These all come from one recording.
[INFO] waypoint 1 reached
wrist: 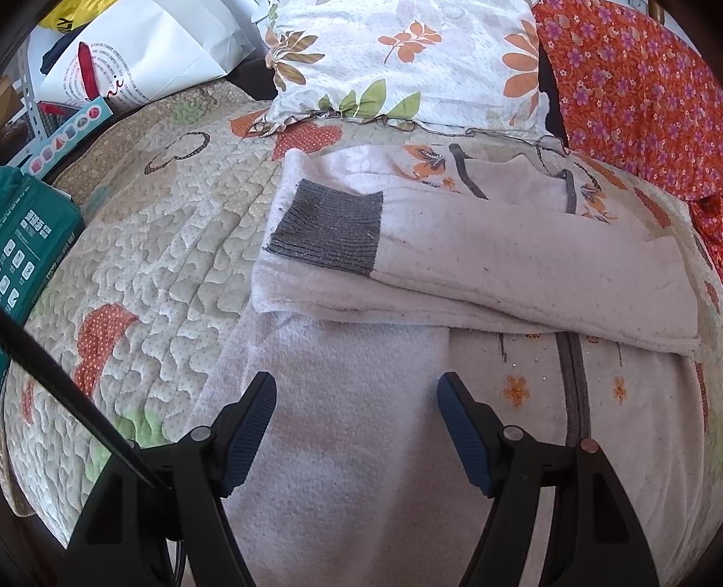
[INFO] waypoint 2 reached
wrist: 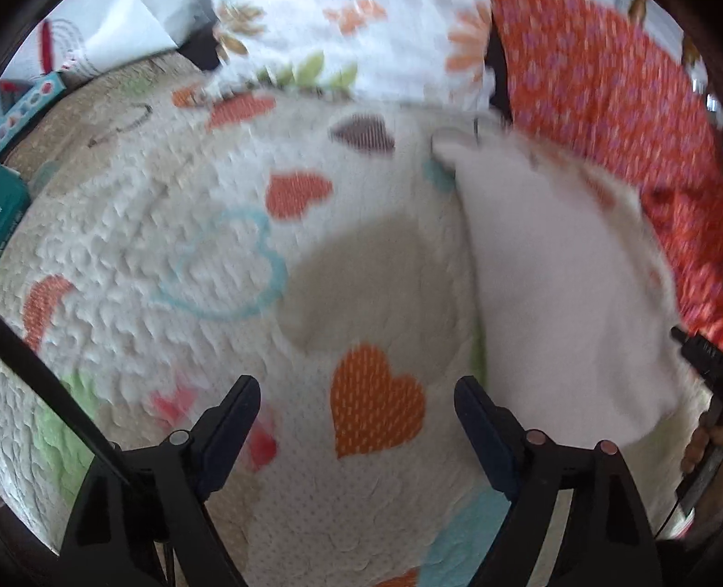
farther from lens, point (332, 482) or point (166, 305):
Point (166, 305)
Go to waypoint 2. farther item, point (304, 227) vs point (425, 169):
Point (425, 169)
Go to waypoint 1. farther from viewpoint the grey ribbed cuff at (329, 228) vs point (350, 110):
Point (350, 110)
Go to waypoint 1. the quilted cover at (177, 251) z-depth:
20 cm
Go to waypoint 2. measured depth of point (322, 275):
19 cm
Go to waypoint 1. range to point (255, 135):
32 cm
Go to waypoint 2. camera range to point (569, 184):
31 cm
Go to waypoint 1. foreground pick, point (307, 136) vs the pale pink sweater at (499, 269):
The pale pink sweater at (499, 269)
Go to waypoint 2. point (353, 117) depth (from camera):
29 cm
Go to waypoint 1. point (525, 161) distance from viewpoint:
24 cm
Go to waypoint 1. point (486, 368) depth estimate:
15 cm
